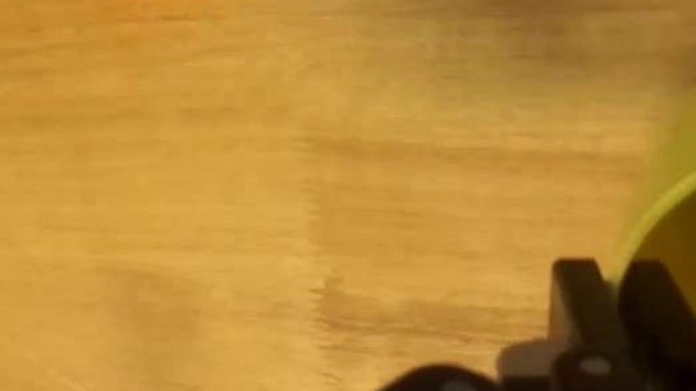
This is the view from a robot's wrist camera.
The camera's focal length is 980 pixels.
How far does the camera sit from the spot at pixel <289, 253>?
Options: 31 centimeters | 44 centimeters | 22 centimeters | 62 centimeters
31 centimeters
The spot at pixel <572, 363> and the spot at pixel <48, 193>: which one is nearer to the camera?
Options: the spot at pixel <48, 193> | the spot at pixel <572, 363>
the spot at pixel <572, 363>
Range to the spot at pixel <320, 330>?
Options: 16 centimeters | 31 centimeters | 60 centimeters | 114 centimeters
31 centimeters
